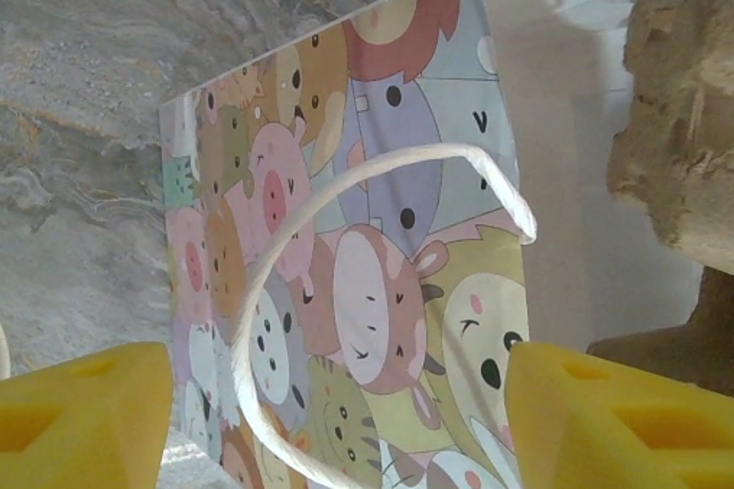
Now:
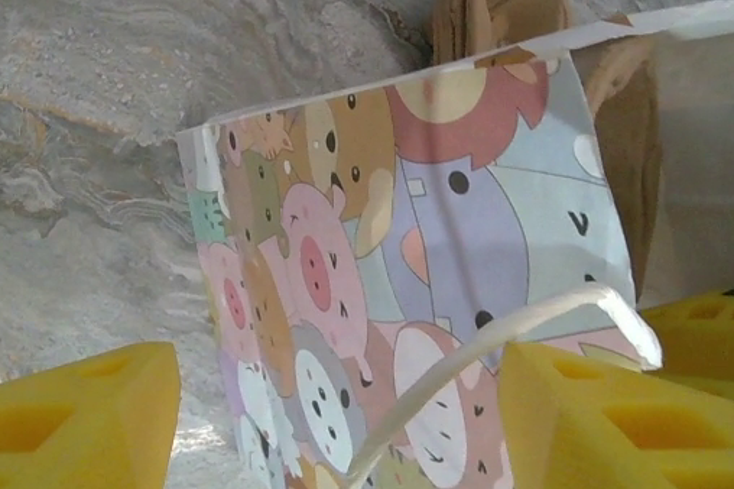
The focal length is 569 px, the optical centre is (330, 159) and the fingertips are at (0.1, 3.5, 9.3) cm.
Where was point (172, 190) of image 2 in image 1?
[155, 190]
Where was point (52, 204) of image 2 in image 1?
[43, 202]
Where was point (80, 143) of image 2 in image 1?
[69, 146]
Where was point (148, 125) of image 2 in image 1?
[133, 129]
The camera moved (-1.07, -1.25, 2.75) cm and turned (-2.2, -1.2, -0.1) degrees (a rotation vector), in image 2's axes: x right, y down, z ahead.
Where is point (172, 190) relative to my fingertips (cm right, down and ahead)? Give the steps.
Same point in image 1: (155, 190)
Lens distortion: small
Corrected for the turn = (155, 190) rotated by (2.2, 1.2, 0.1) degrees = (168, 168)
Parallax in y = 168 − 190 = -22 px
Pixels from centre = 168 − 159 = 9 px
Depth = (focal length × move down − pixels from centre × move ahead) / parallax = (569 × (-1.25) − 9 × 2.75) / (-22) = (-711.25 − 24.75) / (-22) = -736 / (-22) = 33.5 cm
Right of the camera = (x − centre x) × depth / focal length = (172 − 330) × 33.5 / 569 = -9.3 cm
Down from the camera = (y − centre y) × depth / focal length = (190 − 159) × 33.5 / 569 = 1.8 cm
Offset = (right, down, depth) − fingertips = (-9.3, 1.8, 33.5) − (0.1, 3.5, 9.3) = (-9.4, -1.7, 24.2) cm
If I closed now, would that point be between the fingertips? no
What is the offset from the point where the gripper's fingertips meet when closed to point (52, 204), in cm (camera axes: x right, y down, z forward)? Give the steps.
Same point in image 1: (43, 202)
Lens distortion: small
Corrected for the turn = (43, 202) rotated by (2.2, 1.2, 0.1) degrees = (58, 179)
Parallax in y = 179 − 204 = -25 px
Pixels from centre = 179 − 159 = 20 px
Depth = (focal length × move down − pixels from centre × move ahead) / parallax = (569 × (-1.25) − 20 × 2.75) / (-25) = (-711.25 − 55) / (-25) = -766.25 / (-25) = 30.6 cm
Right of the camera ≈ -15.1 cm
Down from the camera ≈ 2.4 cm
Offset = (right, down, depth) − fingertips = (-15.1, 2.4, 30.6) − (0.1, 3.5, 9.3) = (-15.2, -1.1, 21.3) cm
If I closed now, would that point be between the fingertips? no
